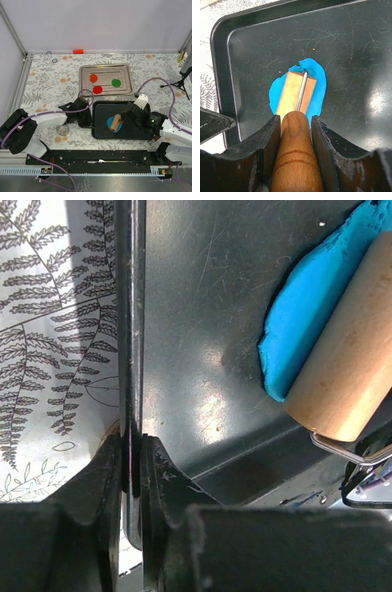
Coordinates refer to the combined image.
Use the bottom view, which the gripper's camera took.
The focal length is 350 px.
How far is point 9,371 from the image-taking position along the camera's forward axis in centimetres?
10.2

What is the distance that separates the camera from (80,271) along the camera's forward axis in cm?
10.1

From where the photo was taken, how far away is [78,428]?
0.437 ft

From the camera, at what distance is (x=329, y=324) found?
0.189 metres

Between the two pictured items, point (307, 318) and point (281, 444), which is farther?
point (281, 444)

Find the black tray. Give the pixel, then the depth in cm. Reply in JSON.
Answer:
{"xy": [201, 322], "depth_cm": 14.4}

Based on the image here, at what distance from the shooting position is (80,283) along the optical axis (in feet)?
0.337

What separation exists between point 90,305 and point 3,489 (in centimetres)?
7.8

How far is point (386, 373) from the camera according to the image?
0.180 meters

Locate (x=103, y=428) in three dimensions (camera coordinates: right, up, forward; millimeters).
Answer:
(-38, -13, 141)

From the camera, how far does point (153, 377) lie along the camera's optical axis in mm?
143

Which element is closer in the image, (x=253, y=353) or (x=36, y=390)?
(x=36, y=390)

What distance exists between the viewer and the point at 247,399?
0.196 meters

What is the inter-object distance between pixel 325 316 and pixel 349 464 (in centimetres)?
23.7

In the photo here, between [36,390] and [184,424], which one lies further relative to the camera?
[184,424]

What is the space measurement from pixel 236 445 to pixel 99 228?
0.150m

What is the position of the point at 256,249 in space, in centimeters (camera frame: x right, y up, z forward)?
(2.3, 5.7, 14.2)

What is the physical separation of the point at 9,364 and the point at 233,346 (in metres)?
0.099
